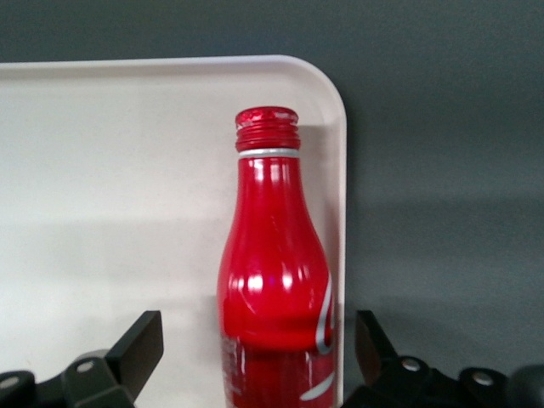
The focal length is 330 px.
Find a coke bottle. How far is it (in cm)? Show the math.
Position in the image: (272, 254)
Opposite edges: (221, 260), (324, 255)
Span in pixels = √((324 − 221)² + (260 − 255)²) = 103 px
Real span ≈ 4.4 cm
Depth = focal length × real span / span in pixels = 330 × 4.4 / 103 = 14.1 cm
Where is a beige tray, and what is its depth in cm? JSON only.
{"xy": [128, 170], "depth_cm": 17.6}
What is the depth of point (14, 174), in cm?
18.1
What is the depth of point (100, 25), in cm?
17.5
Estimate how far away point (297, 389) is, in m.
0.130
